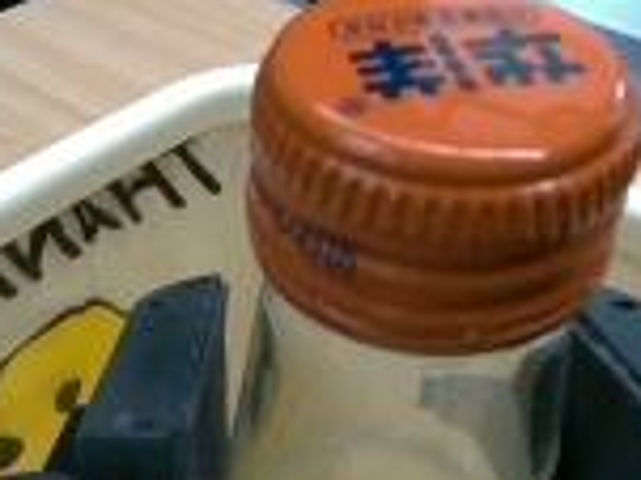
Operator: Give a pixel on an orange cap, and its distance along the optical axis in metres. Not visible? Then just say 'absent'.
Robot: 447,150, 0.066m
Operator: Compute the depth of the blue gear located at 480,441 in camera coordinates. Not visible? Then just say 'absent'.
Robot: absent
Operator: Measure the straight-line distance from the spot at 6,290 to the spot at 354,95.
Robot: 0.124m
